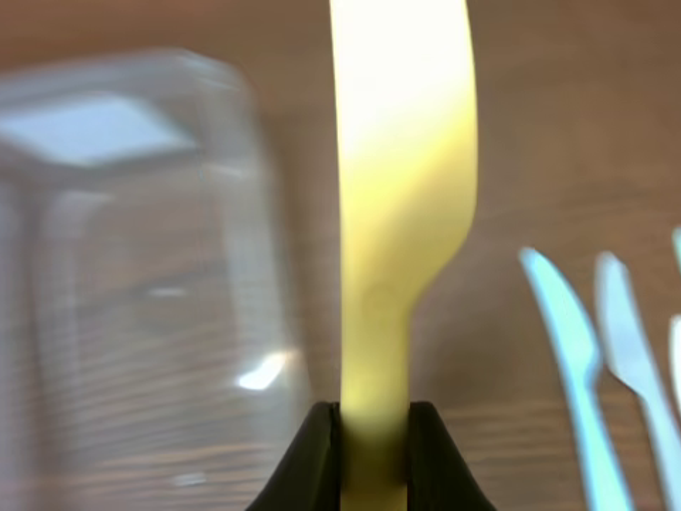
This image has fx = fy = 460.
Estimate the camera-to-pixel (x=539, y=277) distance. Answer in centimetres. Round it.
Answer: The depth is 28 centimeters.
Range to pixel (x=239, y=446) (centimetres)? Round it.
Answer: Close to 29 centimeters.
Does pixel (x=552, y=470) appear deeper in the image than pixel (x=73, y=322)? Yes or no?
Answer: No
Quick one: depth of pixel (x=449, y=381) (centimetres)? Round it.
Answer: That's 28 centimeters.
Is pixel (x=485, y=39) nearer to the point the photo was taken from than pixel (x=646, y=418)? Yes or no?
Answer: No
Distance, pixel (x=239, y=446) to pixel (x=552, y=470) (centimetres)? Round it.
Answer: The distance is about 19 centimeters.
